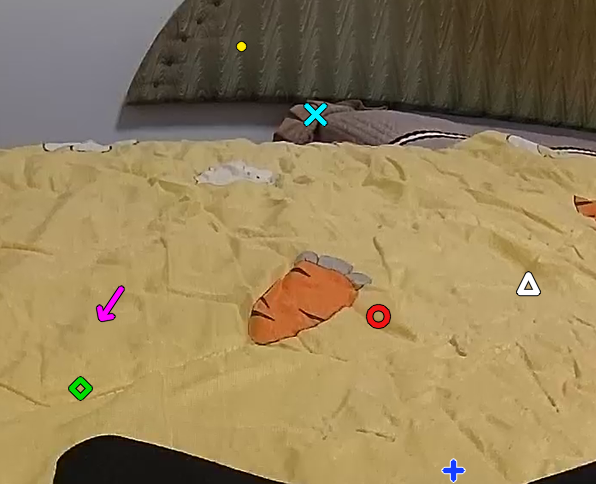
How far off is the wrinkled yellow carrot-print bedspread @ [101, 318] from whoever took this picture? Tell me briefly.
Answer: Maybe 28.3 cm.
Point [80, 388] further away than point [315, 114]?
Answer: no
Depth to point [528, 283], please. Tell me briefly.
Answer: Depth: 38.0 cm.
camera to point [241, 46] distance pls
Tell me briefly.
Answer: Around 125.3 cm.
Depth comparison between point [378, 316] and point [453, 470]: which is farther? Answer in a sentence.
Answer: Point [378, 316] is more distant.
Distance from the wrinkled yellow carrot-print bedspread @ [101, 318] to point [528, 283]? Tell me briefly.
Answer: Around 25.3 cm.
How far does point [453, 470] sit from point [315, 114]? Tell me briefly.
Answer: Straight line: 114.6 cm.
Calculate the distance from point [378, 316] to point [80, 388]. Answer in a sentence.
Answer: I get 15.2 cm.
